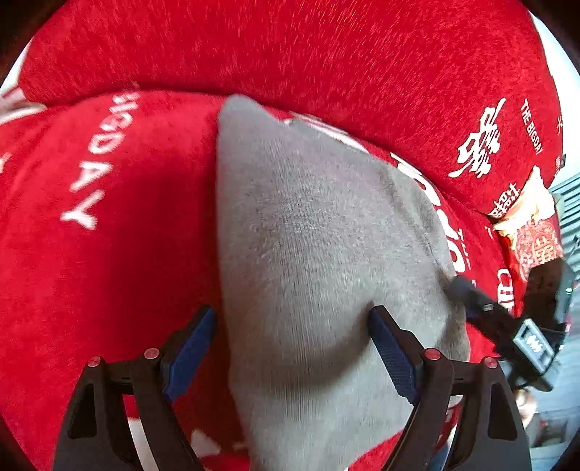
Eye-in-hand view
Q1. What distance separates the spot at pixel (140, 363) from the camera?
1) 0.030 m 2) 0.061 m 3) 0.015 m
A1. 2)

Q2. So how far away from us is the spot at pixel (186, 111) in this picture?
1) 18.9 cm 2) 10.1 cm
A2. 1)

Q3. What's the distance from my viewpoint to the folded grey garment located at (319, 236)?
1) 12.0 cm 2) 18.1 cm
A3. 1)

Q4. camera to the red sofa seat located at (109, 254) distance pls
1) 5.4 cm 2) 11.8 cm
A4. 2)

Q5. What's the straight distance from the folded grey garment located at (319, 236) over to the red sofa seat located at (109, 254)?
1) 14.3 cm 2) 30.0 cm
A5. 1)

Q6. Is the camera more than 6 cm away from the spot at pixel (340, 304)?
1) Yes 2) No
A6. 1)

